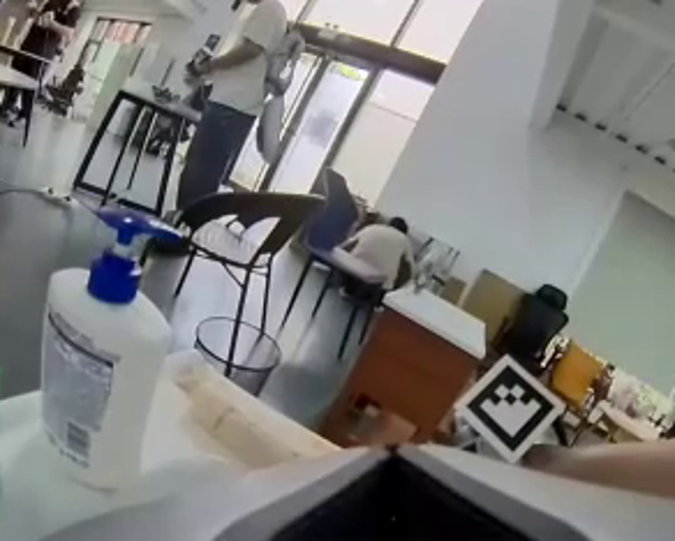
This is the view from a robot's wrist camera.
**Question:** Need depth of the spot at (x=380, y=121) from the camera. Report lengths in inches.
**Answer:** Somewhere near 158.4 inches.

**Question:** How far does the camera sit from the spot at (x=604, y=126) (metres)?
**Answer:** Roughly 2.868 metres from the viewpoint.

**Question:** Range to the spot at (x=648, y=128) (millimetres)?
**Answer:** Its depth is about 2388 millimetres.

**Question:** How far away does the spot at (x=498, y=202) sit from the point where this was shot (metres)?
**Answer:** Its depth is about 3.428 metres.

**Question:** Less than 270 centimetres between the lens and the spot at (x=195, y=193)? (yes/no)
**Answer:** yes

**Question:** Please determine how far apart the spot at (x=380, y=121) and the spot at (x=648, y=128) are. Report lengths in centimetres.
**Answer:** Best guess: 290.5 centimetres.

